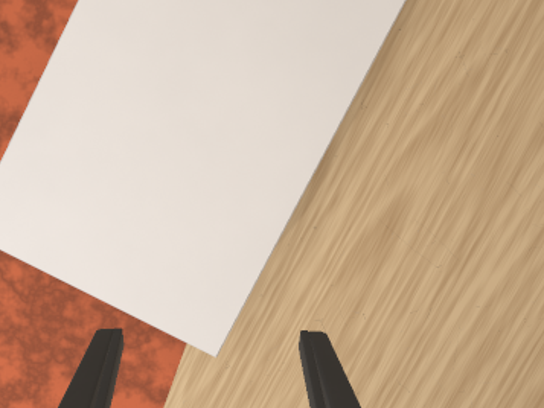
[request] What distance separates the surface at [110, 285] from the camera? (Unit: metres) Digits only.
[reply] 0.209
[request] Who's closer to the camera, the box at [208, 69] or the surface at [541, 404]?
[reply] box at [208, 69]
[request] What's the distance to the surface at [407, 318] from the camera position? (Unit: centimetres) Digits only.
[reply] 27.8
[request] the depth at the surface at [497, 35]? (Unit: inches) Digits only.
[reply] 10.4
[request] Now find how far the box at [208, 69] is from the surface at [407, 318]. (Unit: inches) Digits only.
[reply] 6.8
